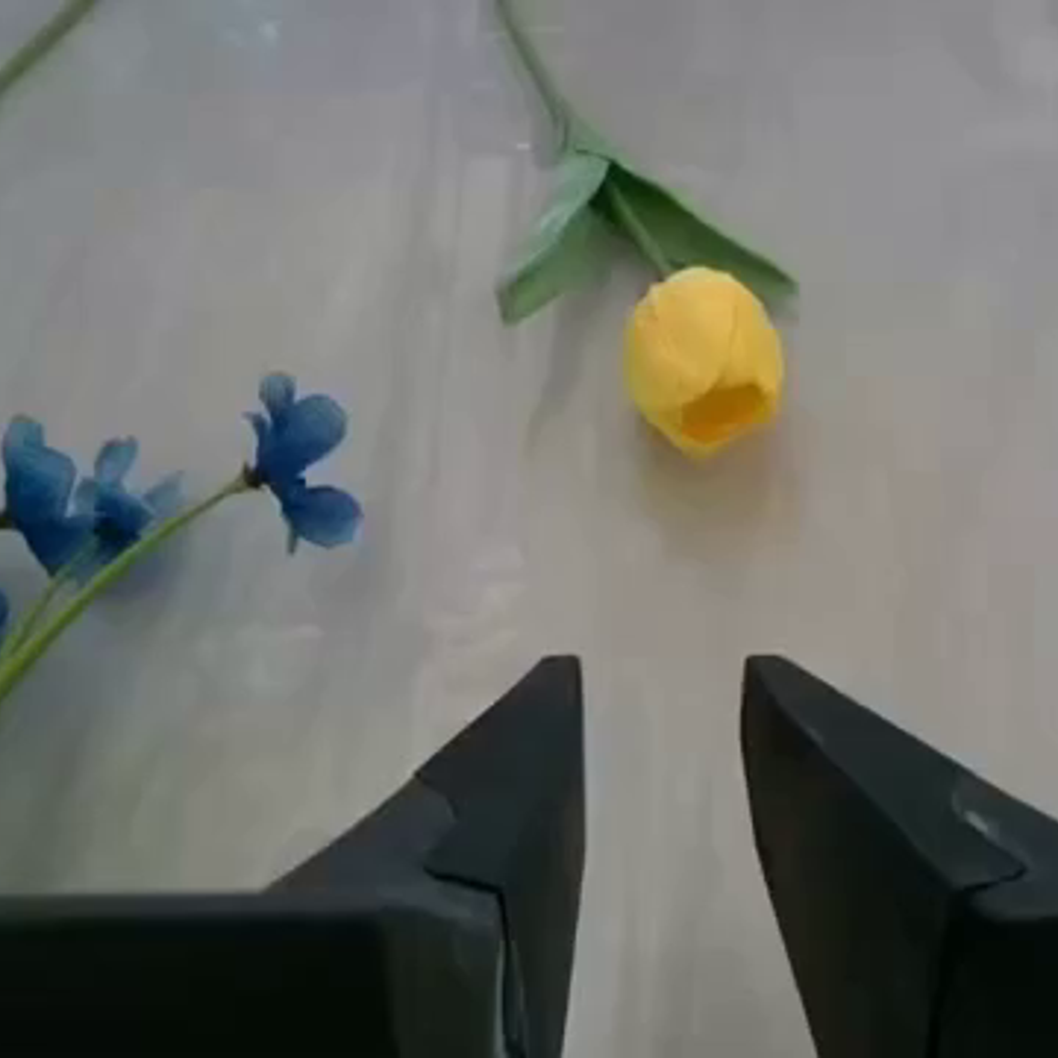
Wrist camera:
Query: In a 1x2 grid whose cells are indexed by decreasing x, which cell contains the yellow tulip seen at (703, 368), column 1 or column 0?
Result: column 0
Query: To set a cup down right next to the yellow tulip seen at (703, 368), which side of the image should it go on, right or left?
Result: right
